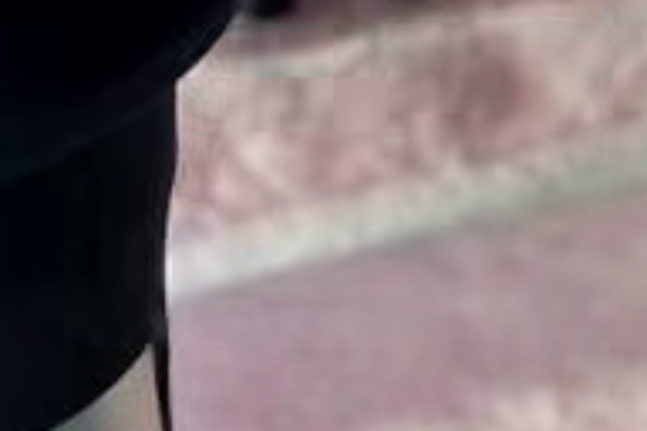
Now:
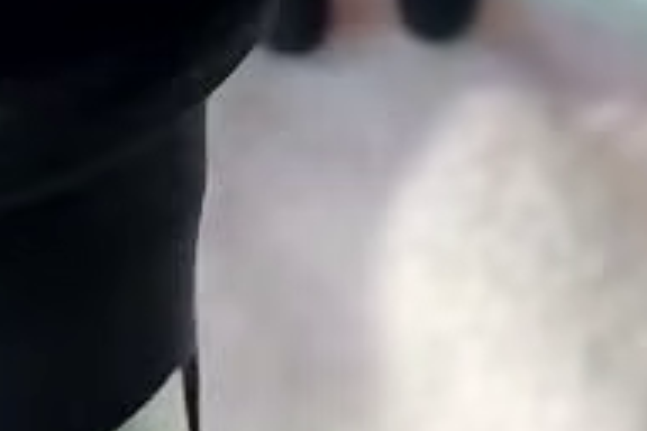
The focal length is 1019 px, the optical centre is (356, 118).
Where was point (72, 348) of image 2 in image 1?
on the gripper
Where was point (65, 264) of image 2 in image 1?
on the gripper
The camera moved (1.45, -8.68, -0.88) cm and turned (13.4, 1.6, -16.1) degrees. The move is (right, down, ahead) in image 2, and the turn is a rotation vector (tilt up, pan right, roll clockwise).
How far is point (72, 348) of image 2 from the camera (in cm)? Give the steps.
In image 1: it moves with the camera, so can't triangulate
Estimated depth: about 7.2 cm
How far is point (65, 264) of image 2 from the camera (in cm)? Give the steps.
In image 1: it moves with the camera, so can't triangulate
Estimated depth: about 6.8 cm
